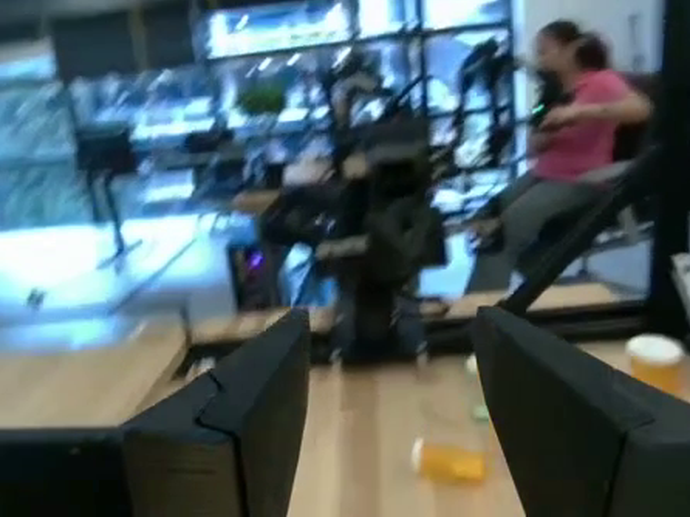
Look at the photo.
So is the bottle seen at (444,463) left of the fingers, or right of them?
right
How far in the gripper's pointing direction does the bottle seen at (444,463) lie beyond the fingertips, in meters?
0.251 m
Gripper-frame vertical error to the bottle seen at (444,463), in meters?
0.277 m down
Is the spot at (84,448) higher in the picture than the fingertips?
no
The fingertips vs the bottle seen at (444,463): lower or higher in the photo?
higher
